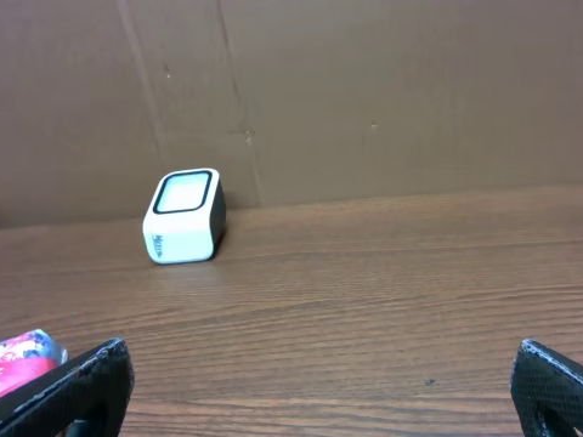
The 3D distance between the point at (225, 409) and the point at (318, 219) comes to 32.8cm.
Checking the point at (165, 136) against the point at (225, 409), the one with less depth is the point at (225, 409).
From where the picture was taken, the point at (380, 414) is about 27.9cm away.
